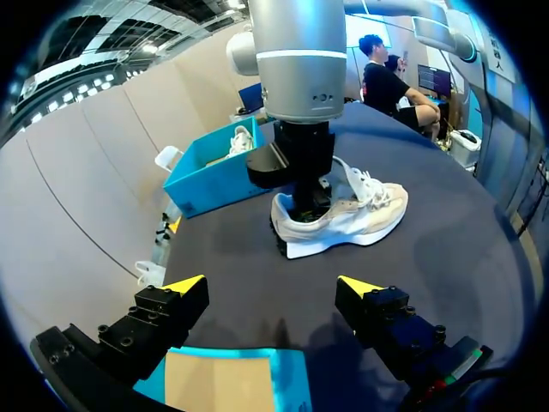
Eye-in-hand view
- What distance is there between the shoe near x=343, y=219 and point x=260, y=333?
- Estimated: 0.239 m.
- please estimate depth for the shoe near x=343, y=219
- About 0.279 m.
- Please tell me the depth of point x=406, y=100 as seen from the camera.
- About 1.048 m from the camera.
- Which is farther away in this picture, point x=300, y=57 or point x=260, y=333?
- Point x=260, y=333.
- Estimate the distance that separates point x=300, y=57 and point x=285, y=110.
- Straight line: 0.058 m.
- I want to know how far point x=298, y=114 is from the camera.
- About 0.161 m.
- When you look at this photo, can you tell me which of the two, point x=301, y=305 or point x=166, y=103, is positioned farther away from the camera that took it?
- Point x=166, y=103 lies farther out.
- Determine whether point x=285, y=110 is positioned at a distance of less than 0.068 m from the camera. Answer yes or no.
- no
